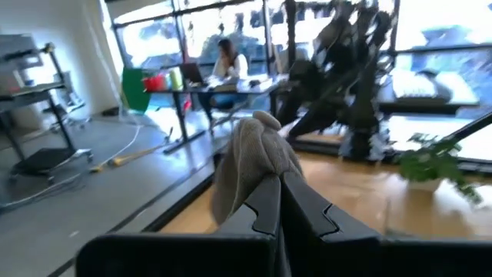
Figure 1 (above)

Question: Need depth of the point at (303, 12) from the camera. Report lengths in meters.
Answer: About 1.18 m

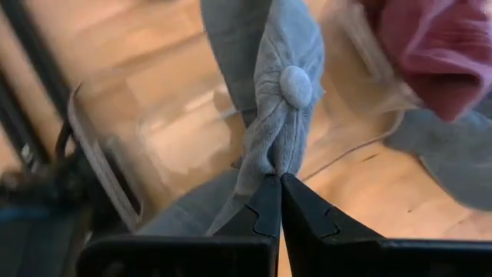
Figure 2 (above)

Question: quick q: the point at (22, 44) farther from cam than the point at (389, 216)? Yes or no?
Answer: No

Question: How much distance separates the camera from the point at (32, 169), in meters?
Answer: About 0.25 m

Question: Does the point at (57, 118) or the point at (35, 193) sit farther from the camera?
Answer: The point at (57, 118)

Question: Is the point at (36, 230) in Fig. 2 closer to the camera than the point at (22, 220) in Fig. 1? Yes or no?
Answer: Yes

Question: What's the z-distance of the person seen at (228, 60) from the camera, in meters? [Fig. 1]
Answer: About 3.19 m

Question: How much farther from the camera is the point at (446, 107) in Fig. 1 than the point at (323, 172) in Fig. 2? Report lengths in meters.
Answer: 0.63 m

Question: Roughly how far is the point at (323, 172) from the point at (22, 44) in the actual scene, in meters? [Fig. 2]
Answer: About 0.38 m

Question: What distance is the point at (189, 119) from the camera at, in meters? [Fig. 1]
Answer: About 4.14 m

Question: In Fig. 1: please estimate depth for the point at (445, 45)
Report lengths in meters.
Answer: About 2.57 m

